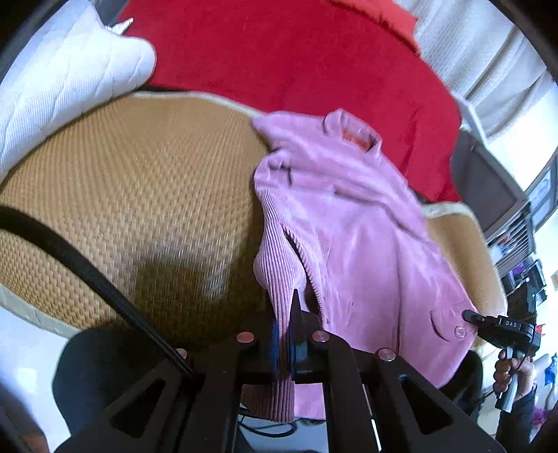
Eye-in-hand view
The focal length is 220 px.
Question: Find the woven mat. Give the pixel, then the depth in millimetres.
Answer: (146, 195), 194 millimetres

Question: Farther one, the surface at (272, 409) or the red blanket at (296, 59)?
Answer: the red blanket at (296, 59)

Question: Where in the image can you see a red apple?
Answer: This image doesn't seem to have a red apple in it.

